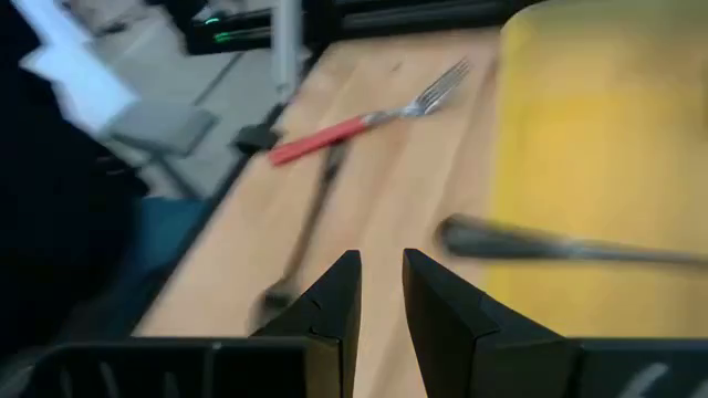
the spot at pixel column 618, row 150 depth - 223 mm
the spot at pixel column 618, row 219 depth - 199 mm
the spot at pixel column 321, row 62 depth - 422 mm
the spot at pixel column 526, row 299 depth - 192 mm
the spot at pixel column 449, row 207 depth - 246 mm
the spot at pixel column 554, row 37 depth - 242 mm
